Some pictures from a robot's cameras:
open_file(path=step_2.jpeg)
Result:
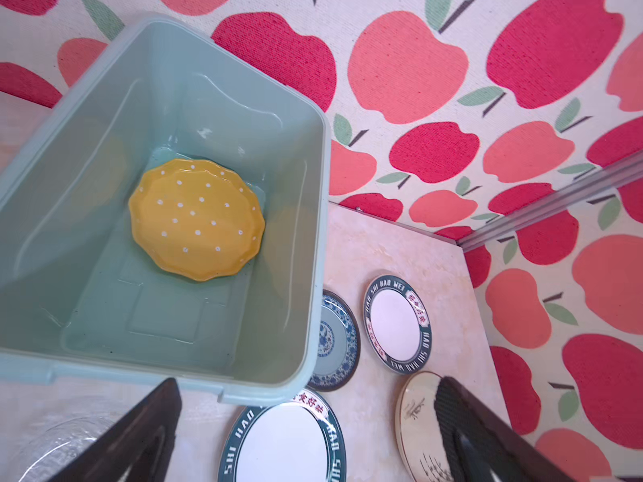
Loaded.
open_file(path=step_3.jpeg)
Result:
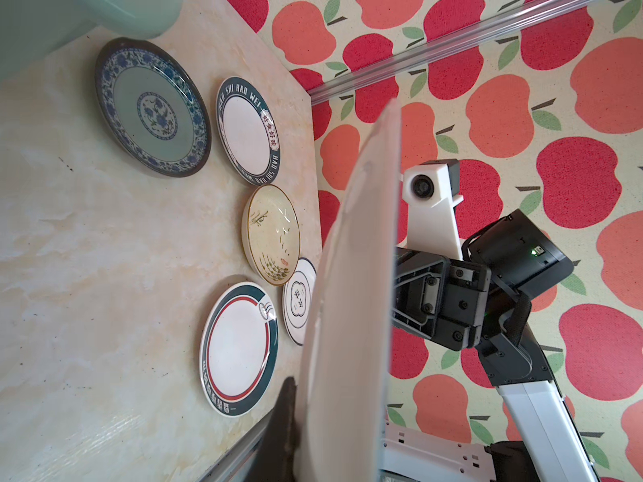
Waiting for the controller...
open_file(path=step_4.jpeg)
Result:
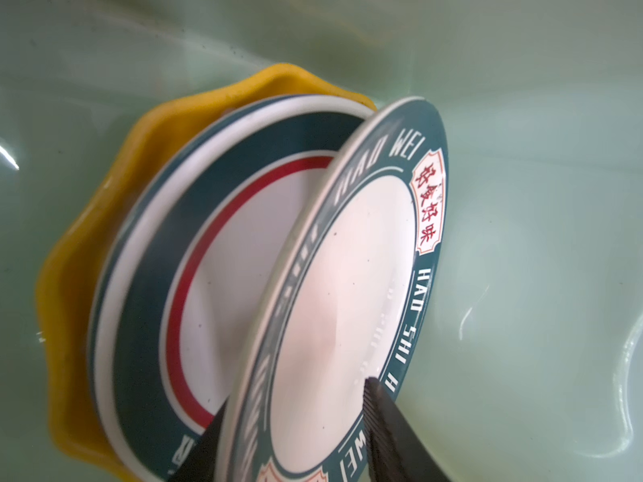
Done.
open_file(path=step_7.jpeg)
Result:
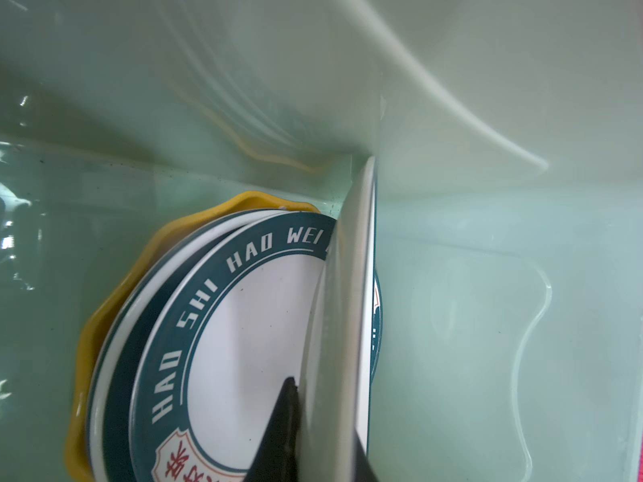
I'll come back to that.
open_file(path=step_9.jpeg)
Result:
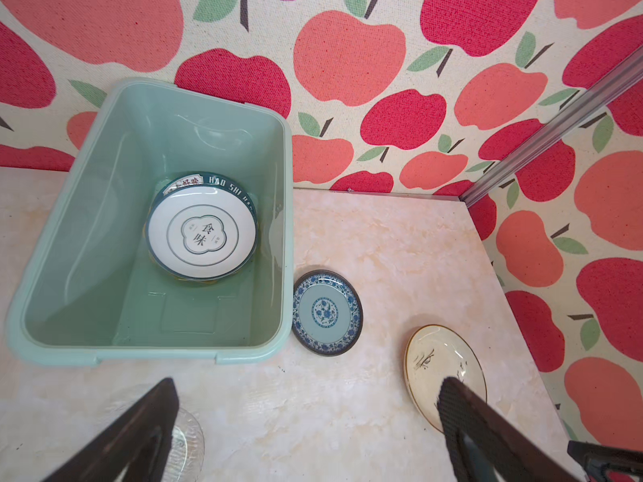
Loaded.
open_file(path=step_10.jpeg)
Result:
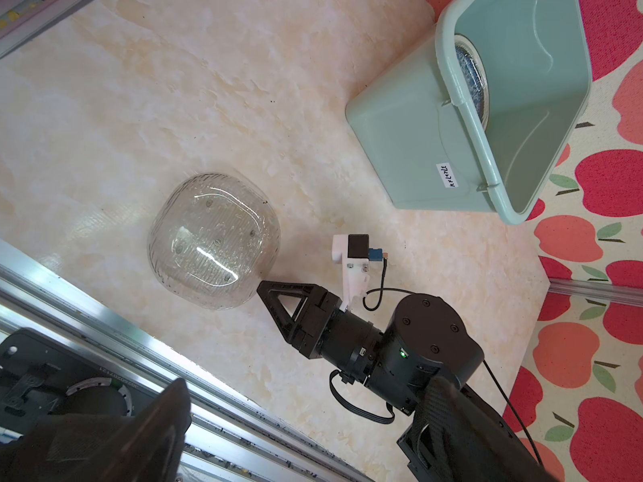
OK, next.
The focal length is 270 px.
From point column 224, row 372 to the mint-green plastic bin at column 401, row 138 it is 38.0 centimeters.
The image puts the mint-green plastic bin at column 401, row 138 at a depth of 38.4 centimeters.
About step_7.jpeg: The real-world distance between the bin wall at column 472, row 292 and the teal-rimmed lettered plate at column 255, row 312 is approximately 15.3 centimeters.
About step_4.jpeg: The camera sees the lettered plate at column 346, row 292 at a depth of 12.9 centimeters.
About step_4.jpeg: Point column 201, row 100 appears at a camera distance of 8.4 centimeters.
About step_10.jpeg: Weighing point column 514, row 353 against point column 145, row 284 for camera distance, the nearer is point column 145, row 284.
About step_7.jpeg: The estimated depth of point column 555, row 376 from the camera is 17.1 centimeters.
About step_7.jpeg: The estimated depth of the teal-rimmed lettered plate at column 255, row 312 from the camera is 14.7 centimeters.
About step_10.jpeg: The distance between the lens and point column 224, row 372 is 34.8 centimeters.
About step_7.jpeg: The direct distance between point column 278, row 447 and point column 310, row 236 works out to 11.1 centimeters.
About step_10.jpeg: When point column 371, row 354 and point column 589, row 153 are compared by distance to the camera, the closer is point column 371, row 354.
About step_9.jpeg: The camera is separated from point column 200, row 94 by 39.9 centimeters.
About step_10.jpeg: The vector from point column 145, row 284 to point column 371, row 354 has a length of 25.5 centimeters.
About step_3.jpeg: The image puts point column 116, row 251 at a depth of 27.4 centimeters.
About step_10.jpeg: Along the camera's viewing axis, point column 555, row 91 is 49.7 centimeters out.
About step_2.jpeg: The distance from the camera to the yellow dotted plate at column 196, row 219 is 41.0 centimeters.
